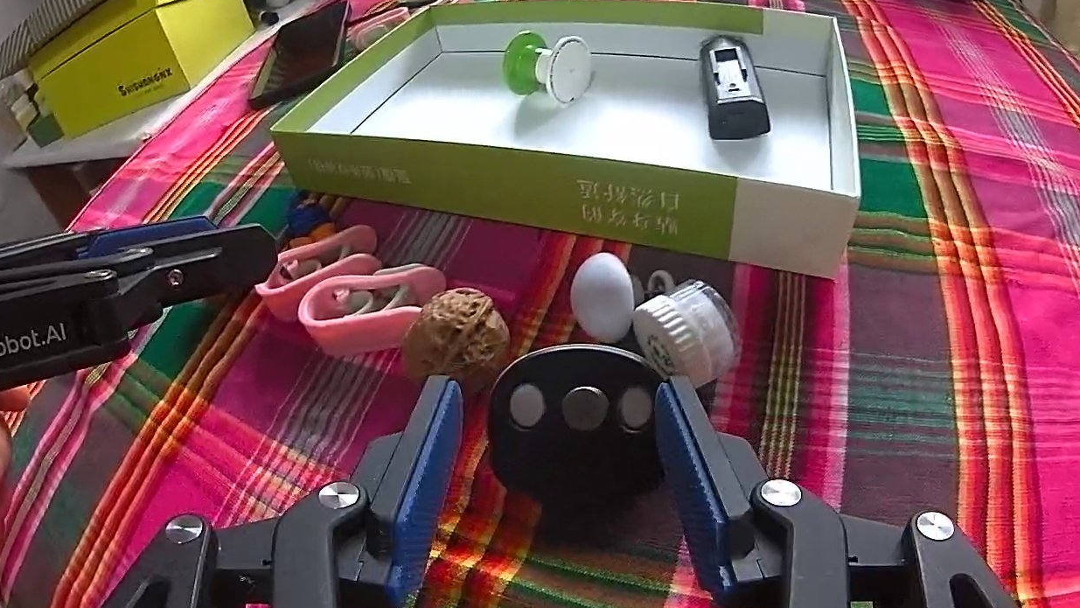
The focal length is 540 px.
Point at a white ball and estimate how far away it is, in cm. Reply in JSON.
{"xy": [603, 296], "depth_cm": 14.7}
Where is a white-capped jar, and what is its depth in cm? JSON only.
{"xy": [685, 331], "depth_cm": 12.8}
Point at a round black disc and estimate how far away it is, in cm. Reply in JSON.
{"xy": [575, 431], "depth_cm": 11.9}
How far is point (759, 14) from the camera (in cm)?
23.9
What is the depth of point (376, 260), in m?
0.184
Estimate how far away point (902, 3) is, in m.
0.322
